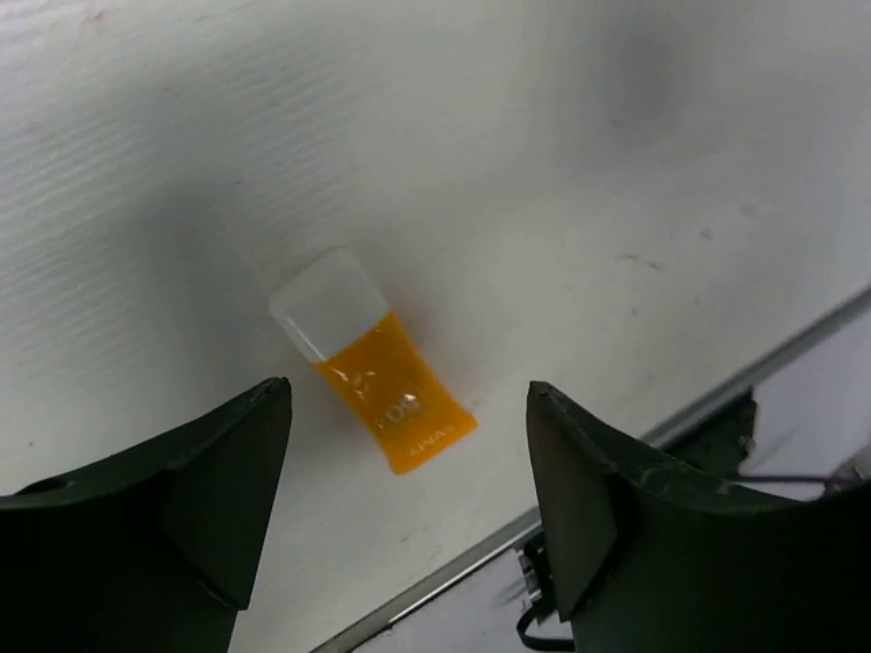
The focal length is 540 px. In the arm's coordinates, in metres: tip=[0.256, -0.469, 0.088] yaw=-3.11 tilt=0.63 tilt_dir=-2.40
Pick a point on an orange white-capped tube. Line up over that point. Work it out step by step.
Orange white-capped tube: pixel (331, 309)
Where the gripper would land: (338, 317)
Gap right in the picture ≈ -0.002 m
Gap up in the picture ≈ 0.002 m
Picture right, in the arm's axes = (cos(yaw), sin(yaw)) = (cos(-3.11), sin(-3.11)) = (-1.000, -0.032)
Picture up, in the arm's axes = (-sin(yaw), cos(yaw)) = (0.032, -1.000)
Move = gap right * picture right + gap up * picture up = -0.002 * (-1.000, -0.032) + 0.002 * (0.032, -1.000) = (0.002, -0.002) m
New position = tip + move = (0.256, -0.469) + (0.002, -0.002) = (0.258, -0.471) m
Length of the move = sqrt(0.002^2 + (-0.002)^2) = 0.003 m
Already lined up (within 0.02 m)? 0.003 < 0.02, so yes
